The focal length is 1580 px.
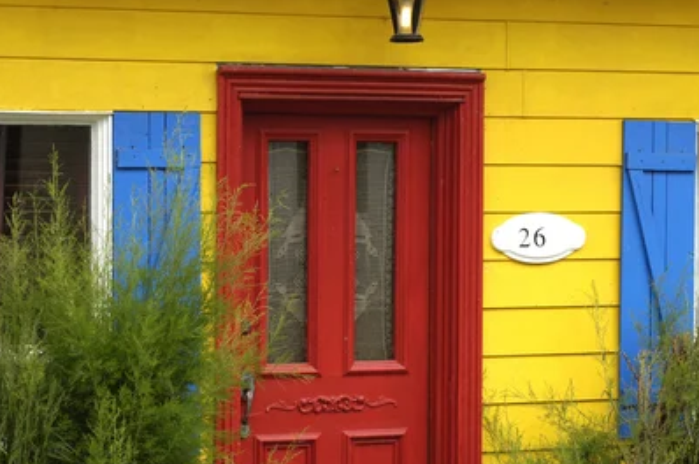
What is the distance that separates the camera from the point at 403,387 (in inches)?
269

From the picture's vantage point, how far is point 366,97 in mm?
6568

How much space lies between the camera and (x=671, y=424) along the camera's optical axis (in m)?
6.39

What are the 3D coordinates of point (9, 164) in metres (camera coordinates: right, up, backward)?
(-1.34, 0.27, -6.25)

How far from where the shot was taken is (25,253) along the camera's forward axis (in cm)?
581

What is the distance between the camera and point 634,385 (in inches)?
267

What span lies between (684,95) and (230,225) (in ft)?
7.15

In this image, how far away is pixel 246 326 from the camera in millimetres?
6155

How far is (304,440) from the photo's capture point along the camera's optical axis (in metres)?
6.67

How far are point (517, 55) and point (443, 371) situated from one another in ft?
4.56

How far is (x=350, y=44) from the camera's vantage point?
655cm

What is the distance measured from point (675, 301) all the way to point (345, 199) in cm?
152

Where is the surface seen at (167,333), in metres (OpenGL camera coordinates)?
(-0.64, -0.36, -5.57)

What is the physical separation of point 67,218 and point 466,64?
1.79 m

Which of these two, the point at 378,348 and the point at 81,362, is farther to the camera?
the point at 378,348

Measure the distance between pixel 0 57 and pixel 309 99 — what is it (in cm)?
125

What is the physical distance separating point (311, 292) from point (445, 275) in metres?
0.58

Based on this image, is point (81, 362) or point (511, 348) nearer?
point (81, 362)

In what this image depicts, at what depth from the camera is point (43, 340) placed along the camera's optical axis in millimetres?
5618

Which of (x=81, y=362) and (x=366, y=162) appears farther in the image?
(x=366, y=162)

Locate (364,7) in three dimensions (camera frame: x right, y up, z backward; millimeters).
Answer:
(62, 930, -6571)
